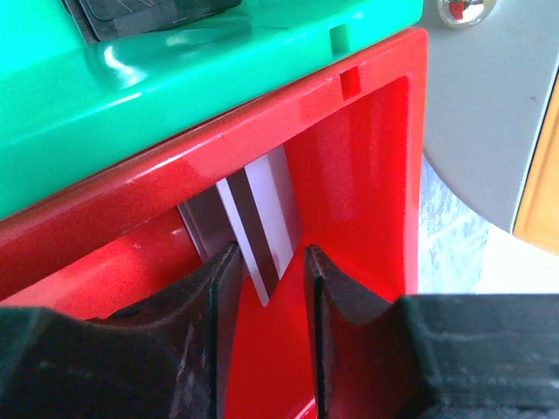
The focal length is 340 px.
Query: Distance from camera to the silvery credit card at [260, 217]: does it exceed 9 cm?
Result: yes
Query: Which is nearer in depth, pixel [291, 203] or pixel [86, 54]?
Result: Pixel [86, 54], I think.
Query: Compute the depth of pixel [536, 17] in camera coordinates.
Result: That's 13.4 cm.
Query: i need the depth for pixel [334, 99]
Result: Maybe 8.2 cm.
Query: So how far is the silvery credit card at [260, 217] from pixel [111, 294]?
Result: Best guess: 7.2 cm.
